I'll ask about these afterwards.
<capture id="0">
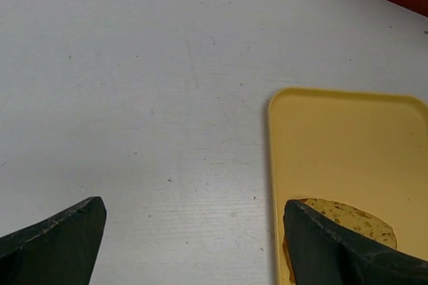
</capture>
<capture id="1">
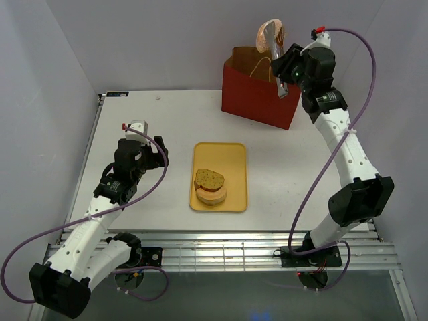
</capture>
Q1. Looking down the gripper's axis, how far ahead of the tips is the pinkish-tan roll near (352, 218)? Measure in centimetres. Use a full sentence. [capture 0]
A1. Ignoring sideways offset, the pinkish-tan roll near (352, 218) is ahead of the fingertips along the gripper's axis by 9.8 cm.

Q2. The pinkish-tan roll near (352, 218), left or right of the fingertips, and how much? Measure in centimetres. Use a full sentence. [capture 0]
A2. Lining my fingers up with the pinkish-tan roll near (352, 218) takes a sideways move of 16.2 cm right.

